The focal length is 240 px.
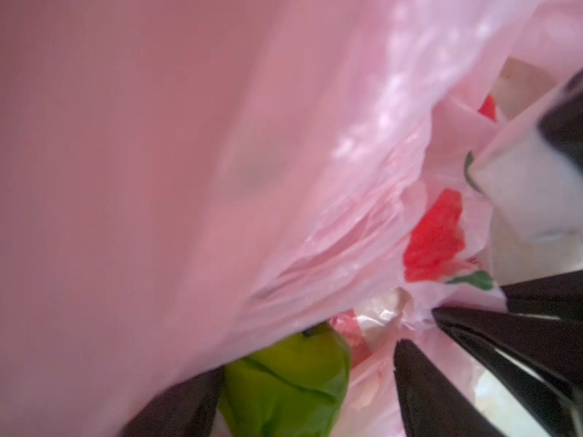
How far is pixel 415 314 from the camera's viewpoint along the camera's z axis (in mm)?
138

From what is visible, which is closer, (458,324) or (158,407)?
(158,407)

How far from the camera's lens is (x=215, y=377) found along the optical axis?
93mm

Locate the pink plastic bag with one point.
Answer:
(293, 188)

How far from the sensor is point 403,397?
0.085 meters

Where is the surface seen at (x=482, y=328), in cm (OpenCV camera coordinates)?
(8.9, 4.8, 10.9)

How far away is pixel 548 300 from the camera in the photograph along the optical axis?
0.105 meters

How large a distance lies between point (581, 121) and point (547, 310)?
0.105 metres

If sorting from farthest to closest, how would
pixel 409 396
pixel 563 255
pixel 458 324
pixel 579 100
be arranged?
pixel 563 255, pixel 458 324, pixel 409 396, pixel 579 100

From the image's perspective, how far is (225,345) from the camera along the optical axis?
98 millimetres

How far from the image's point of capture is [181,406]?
0.230 feet

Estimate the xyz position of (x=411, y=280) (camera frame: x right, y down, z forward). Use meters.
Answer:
(0.060, 0.029, 0.119)

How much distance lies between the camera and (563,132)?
0.154 feet

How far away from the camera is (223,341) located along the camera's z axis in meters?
0.098

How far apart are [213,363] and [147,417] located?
27 millimetres

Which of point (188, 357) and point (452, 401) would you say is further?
point (188, 357)

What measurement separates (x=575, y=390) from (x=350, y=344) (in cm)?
8.8

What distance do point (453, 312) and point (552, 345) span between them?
3.9 centimetres
